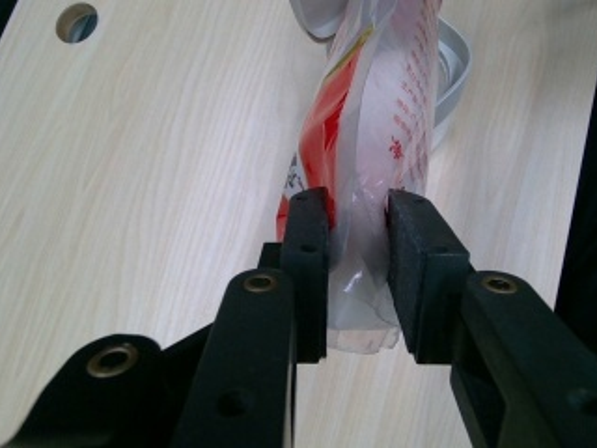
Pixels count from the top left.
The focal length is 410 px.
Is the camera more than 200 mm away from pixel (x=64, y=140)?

Yes.

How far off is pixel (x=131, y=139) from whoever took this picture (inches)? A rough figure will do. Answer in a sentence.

The distance from the camera to pixel (x=131, y=139) is 16 in.

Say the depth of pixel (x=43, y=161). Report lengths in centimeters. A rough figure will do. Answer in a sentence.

From the lens, pixel (x=43, y=161) is about 42 cm away.

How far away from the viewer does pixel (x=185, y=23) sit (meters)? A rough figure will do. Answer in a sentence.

Looking through the camera, pixel (x=185, y=23) is about 0.42 m away.

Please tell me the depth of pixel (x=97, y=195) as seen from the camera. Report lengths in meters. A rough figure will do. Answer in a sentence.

From where the picture was taken, pixel (x=97, y=195) is about 0.40 m away.

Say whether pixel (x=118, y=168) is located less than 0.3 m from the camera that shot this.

No.

